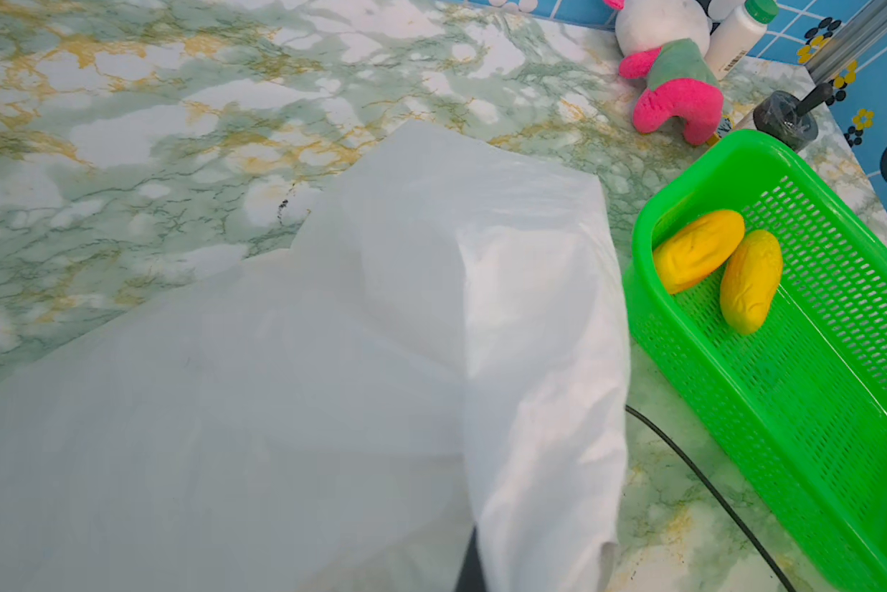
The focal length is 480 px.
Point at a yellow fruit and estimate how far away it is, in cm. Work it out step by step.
Pixel: (752, 275)
Edges: (725, 272), (776, 291)
Span in pixels = sqrt((776 - 725)^2 + (291 - 272)^2) = 54 px
True span: about 4.8 cm
Distance from the camera = focal length * true span / span in pixels = 480 * 4.8 / 54 = 42.7 cm
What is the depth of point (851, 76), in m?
0.780
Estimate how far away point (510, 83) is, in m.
0.521
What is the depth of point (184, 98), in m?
0.383
